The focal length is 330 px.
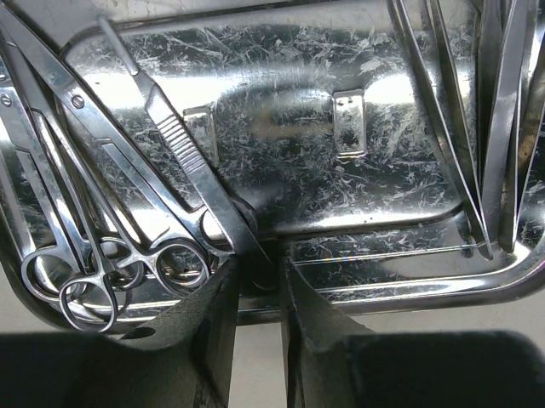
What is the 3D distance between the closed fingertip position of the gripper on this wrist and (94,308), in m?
0.083

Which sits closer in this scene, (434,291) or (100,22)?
(100,22)

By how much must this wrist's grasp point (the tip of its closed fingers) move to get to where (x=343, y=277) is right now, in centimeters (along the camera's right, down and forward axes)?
(3.8, 0.8, 0.2)

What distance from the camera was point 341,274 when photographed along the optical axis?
14.9 centimetres

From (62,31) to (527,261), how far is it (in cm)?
21.2

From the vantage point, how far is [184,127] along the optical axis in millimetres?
132

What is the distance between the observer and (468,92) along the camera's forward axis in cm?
12.6

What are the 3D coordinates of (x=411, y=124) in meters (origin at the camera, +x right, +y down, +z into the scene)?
(0.053, -0.032, 0.130)

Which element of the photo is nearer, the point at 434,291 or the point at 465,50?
the point at 465,50

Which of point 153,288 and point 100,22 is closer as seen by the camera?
point 100,22

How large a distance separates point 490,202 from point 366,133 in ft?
0.196

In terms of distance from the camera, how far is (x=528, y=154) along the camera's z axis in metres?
0.128

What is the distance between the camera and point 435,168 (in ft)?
0.442

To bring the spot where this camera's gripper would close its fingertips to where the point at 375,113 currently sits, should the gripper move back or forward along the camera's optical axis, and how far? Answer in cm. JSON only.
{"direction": "back", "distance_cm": 1.9}

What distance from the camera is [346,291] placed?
15.1 cm

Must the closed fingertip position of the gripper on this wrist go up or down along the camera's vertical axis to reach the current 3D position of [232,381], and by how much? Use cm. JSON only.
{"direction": "down", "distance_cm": 6.5}

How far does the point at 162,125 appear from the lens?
5.19 inches

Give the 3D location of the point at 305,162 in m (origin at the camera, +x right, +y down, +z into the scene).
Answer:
(0.011, -0.018, 0.135)

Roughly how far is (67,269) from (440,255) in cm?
16.8

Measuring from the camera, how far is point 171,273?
152mm

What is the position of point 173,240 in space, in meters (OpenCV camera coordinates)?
(-0.046, 0.015, 0.146)

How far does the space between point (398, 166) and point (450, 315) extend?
79 mm

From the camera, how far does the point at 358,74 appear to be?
0.125 meters

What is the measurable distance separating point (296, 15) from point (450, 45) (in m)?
0.058

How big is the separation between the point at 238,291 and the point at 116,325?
64 mm
